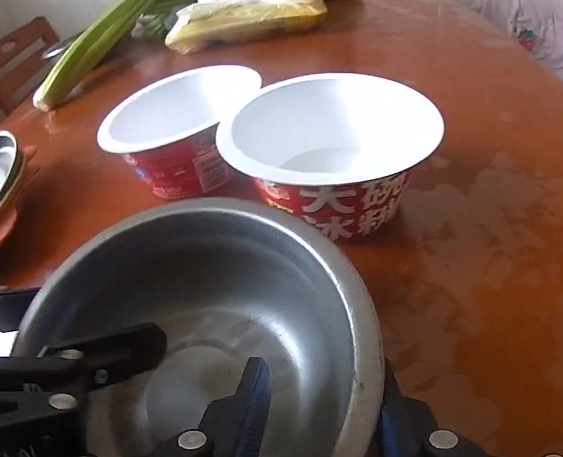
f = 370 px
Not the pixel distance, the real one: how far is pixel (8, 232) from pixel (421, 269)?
0.266 m.
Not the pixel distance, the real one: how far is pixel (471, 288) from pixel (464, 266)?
0.014 m.
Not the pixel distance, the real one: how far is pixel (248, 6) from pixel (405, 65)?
0.232 m.
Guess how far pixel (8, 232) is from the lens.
0.214 m.
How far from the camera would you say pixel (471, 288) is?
0.157 m.
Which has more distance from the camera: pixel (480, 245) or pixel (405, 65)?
Pixel (405, 65).
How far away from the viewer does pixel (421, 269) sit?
0.170 m.
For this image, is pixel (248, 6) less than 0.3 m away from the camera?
No.
